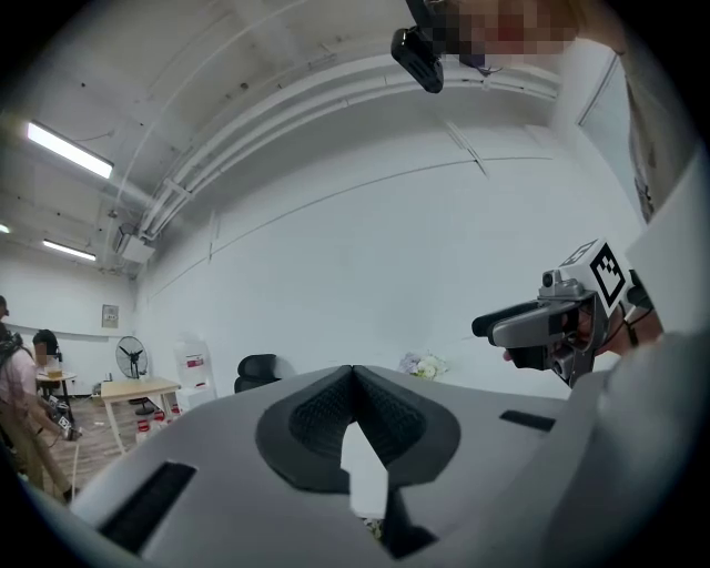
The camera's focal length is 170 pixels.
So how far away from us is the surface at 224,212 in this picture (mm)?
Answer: Its depth is about 1463 mm.
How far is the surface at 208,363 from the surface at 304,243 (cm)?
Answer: Roughly 145.9 cm.
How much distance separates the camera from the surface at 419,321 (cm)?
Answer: I'd estimate 81.9 cm.
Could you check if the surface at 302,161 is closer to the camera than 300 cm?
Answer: yes
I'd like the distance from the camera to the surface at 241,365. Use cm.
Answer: Its depth is about 95.0 cm.
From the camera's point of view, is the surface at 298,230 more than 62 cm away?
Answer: yes
